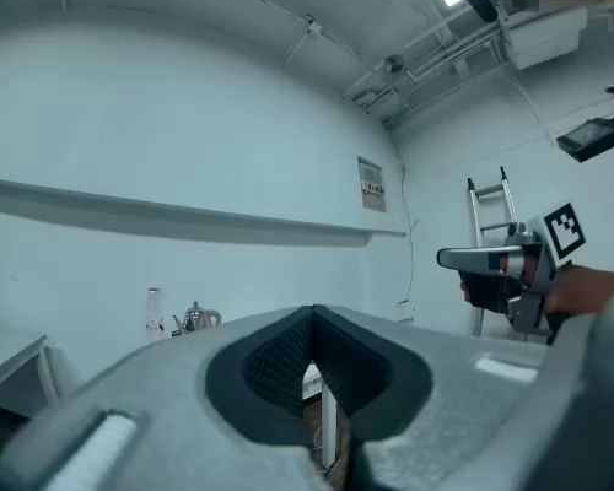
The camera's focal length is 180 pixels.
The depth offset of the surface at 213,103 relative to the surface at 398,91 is -72 cm.
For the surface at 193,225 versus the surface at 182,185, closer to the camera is the surface at 182,185.
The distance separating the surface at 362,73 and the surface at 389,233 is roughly 183 cm.
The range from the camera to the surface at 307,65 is 139 cm.
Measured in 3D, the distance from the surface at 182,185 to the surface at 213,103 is 61 cm.
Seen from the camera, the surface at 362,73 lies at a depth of 146 cm.
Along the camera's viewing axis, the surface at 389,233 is 191 cm out.
